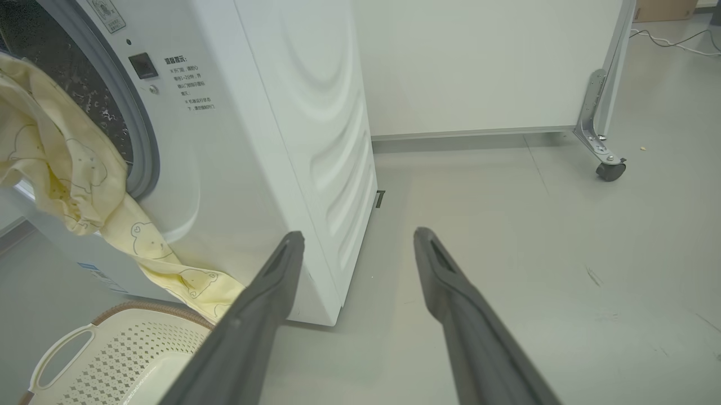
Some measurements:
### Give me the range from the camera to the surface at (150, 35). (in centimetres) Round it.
~22 cm

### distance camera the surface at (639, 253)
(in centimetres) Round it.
~55 cm

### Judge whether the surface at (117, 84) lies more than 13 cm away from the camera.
yes

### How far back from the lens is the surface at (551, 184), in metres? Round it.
~0.76 m

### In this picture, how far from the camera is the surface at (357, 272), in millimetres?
~621 mm

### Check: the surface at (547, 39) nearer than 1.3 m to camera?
yes

